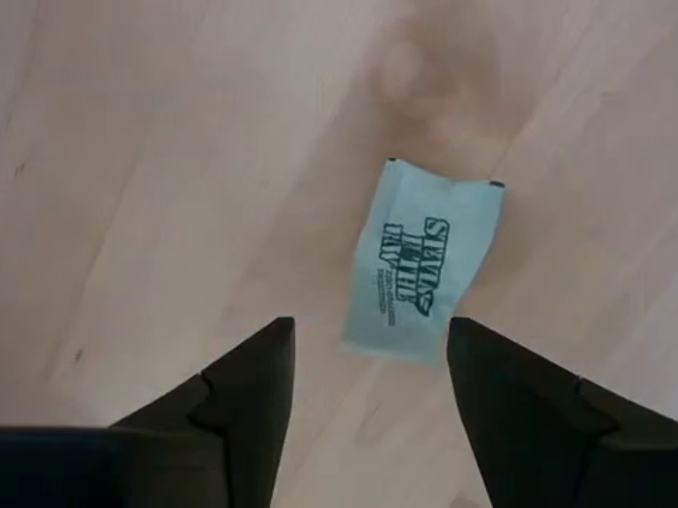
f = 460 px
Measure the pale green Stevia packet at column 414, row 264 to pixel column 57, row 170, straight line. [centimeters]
12.2 cm
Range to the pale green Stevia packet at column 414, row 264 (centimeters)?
13.4 cm
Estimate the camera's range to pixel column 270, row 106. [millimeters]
139 mm
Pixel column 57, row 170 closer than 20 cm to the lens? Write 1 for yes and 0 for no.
1
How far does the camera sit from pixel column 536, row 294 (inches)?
5.5 in
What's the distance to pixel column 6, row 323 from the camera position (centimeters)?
16.1 cm
